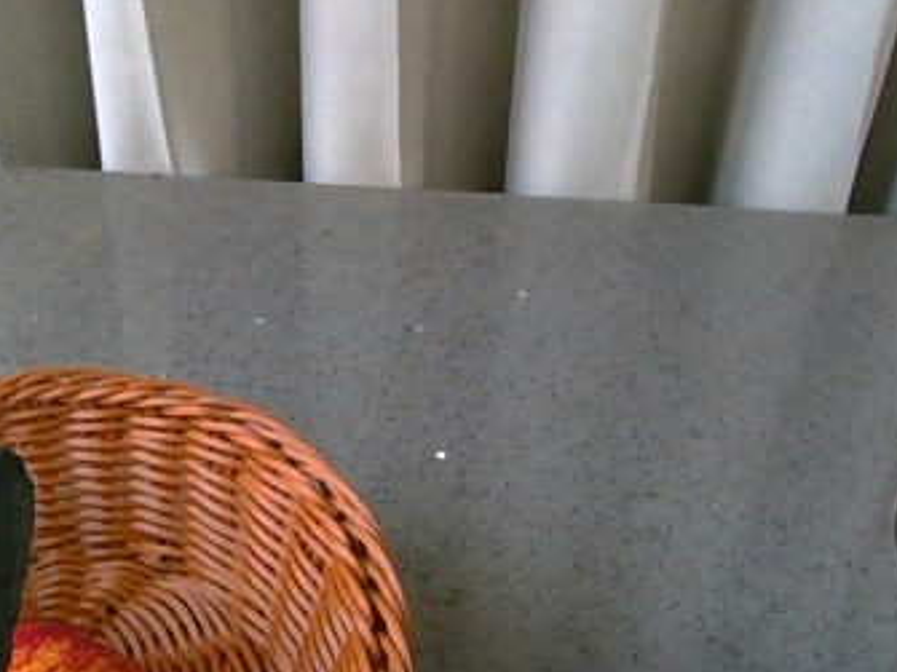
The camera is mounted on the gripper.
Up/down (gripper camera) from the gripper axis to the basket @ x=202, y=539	down
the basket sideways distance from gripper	6.5 cm left
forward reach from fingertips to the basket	20.8 cm
